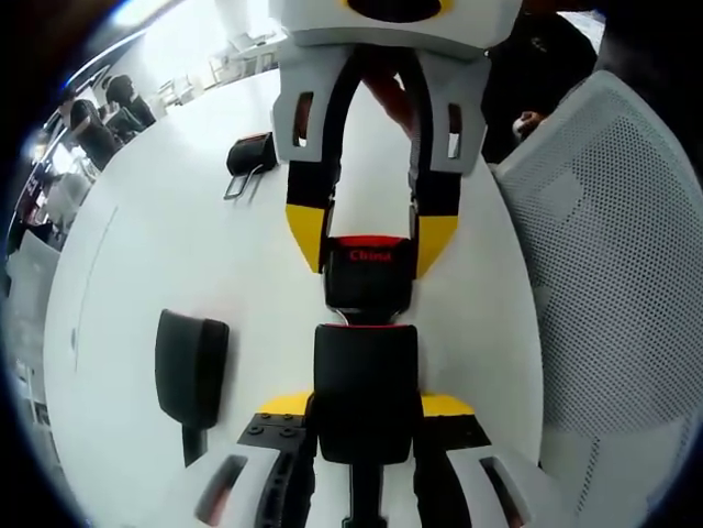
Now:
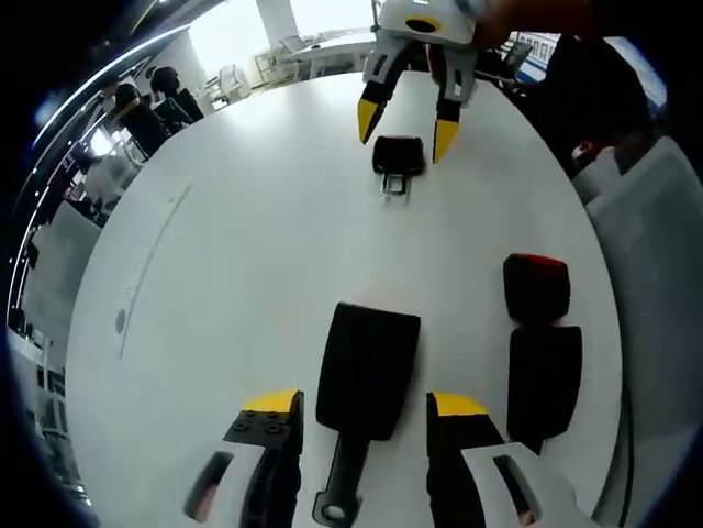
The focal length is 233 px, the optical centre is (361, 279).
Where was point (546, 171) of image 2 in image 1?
hidden
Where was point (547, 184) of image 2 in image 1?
hidden
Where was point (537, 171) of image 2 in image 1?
hidden
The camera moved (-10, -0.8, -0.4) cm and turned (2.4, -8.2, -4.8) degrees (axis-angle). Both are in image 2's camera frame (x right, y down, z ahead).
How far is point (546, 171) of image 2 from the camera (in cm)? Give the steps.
In image 1: hidden, so can't triangulate
Depth ≈ 20.3 cm
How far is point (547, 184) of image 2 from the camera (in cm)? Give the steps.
In image 1: hidden, so can't triangulate
Depth ≈ 19.3 cm
